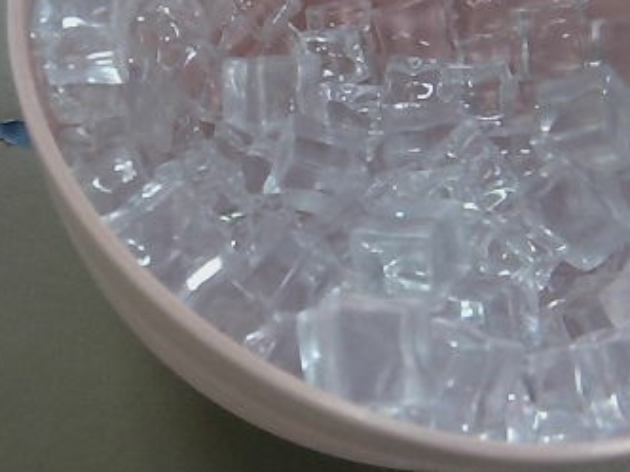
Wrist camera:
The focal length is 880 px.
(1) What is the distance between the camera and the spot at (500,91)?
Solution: Approx. 26.7 cm.
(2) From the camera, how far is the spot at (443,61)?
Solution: Approx. 27.8 cm.
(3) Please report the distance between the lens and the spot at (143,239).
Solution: Approx. 18.7 cm.
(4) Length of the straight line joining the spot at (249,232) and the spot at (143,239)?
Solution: Approx. 3.9 cm.
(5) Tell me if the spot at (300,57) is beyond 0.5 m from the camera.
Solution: No.
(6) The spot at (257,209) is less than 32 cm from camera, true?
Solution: Yes.
